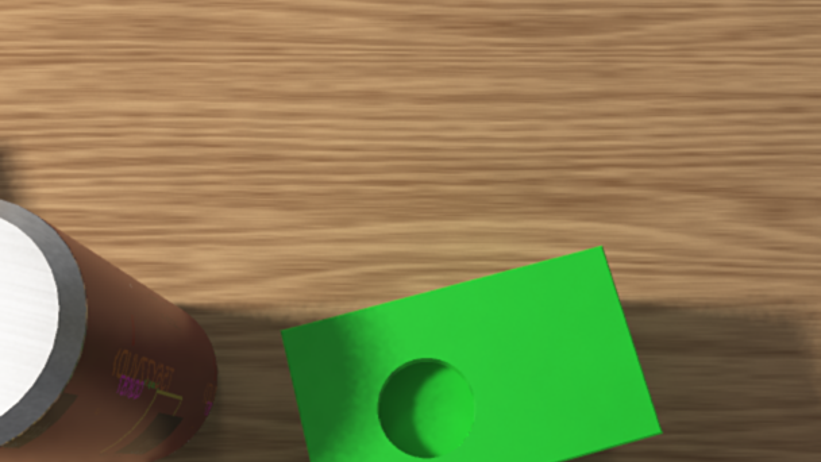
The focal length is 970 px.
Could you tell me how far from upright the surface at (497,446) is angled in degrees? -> 90 degrees
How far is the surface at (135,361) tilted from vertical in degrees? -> 0 degrees
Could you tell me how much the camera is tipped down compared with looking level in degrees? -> 76 degrees
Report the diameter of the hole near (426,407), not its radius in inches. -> 1.0 in
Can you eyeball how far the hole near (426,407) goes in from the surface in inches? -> 0.4 in
